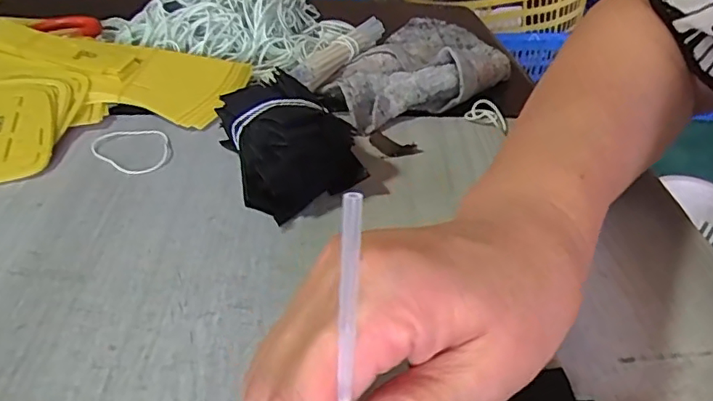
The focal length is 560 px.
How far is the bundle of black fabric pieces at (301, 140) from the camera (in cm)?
33.1
